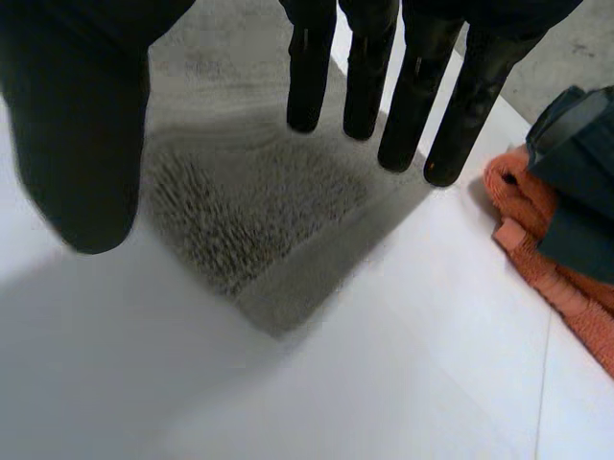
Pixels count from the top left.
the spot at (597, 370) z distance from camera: 250 millimeters.
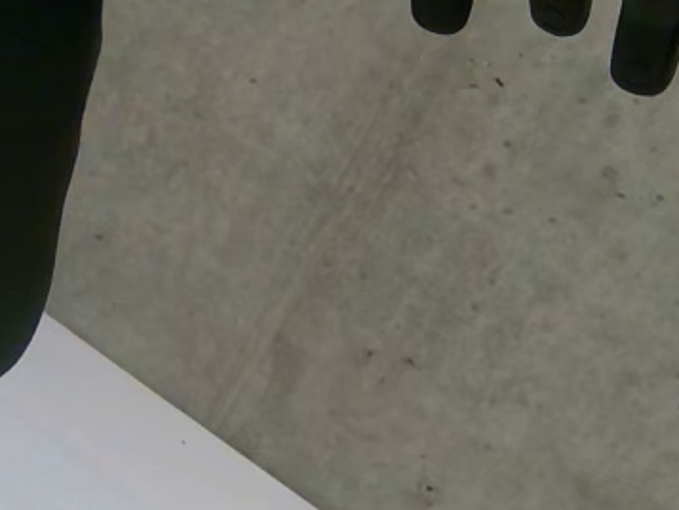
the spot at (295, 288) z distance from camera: 725 millimeters.
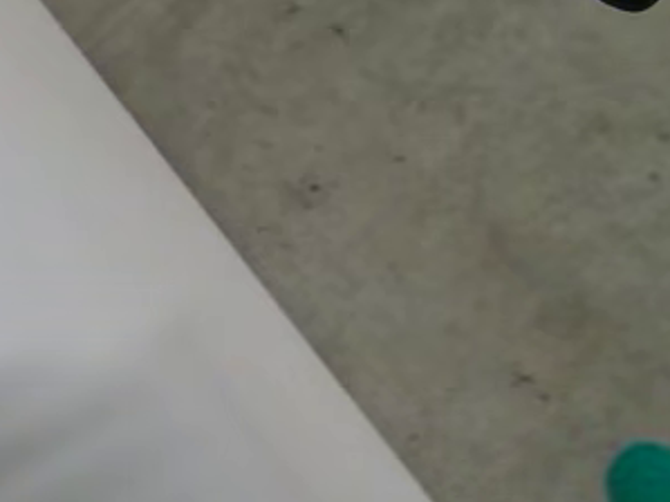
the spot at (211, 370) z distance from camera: 486 millimeters.
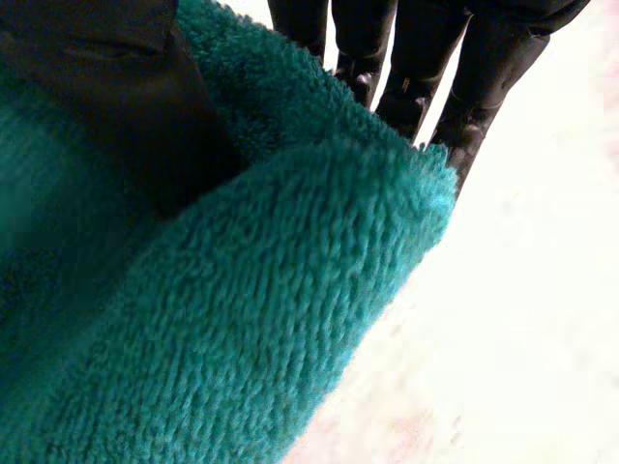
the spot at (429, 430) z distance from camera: 514 millimeters.
